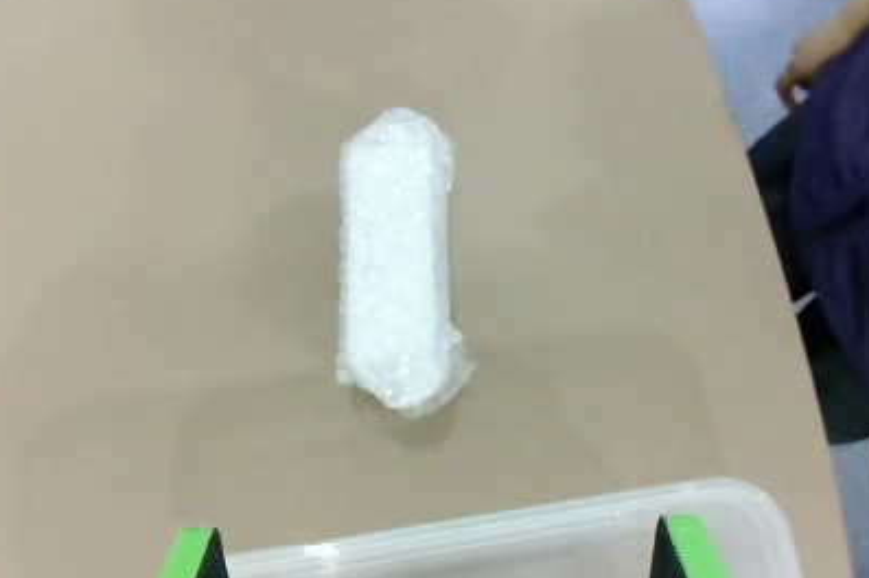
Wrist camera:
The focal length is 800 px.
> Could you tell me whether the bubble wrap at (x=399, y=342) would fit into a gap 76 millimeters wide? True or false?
True.
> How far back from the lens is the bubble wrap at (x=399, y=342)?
414 millimeters.
